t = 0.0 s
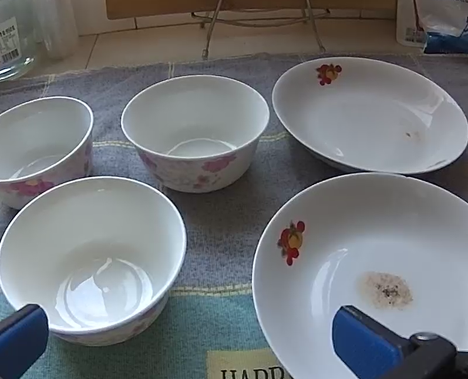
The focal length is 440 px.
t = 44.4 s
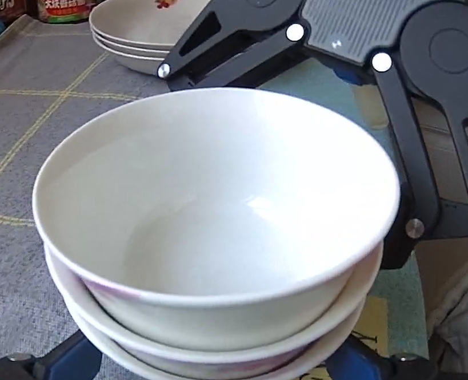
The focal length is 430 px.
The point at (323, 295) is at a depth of 3.7 inches.
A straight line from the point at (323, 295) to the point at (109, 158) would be 3.6 inches long.
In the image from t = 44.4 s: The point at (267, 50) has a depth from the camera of 6.9 inches.
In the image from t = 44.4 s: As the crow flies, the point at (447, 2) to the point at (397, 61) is 1.3 inches.
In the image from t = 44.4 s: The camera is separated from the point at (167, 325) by 3.4 inches.
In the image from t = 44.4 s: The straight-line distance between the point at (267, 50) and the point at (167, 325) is 5.1 inches.
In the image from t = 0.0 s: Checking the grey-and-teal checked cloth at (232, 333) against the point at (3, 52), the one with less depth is the grey-and-teal checked cloth at (232, 333).
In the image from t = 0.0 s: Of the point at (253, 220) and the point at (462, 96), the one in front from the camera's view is the point at (253, 220).
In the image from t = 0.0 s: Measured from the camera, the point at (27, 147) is 13.8 inches away.
